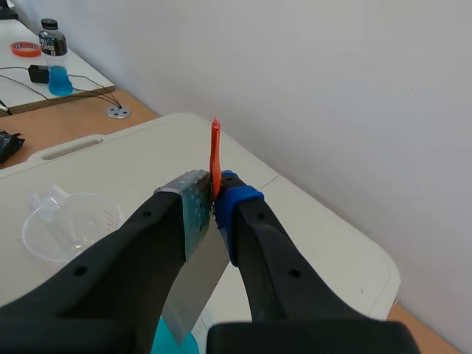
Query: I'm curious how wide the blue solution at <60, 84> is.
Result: 6.1 cm or so.
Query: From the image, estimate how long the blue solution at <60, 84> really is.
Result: 9.0 cm end to end.
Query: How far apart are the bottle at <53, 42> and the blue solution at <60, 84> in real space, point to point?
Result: Best guess: 14.6 cm.
